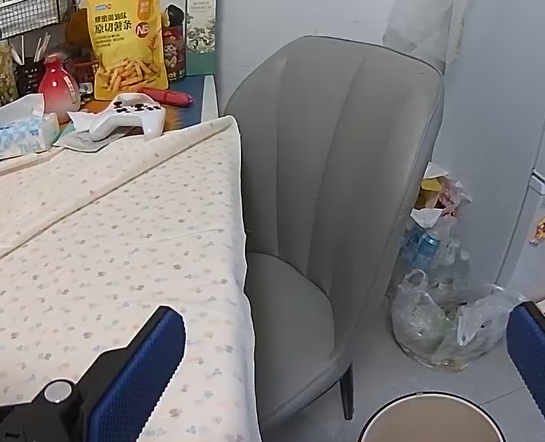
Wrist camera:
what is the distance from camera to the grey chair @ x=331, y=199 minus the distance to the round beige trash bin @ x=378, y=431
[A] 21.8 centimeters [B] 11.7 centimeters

B

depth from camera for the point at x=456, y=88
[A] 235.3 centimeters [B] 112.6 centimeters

B

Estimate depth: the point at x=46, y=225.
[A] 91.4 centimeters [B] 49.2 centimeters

B

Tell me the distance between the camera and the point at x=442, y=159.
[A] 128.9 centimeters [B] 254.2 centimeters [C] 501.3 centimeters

A

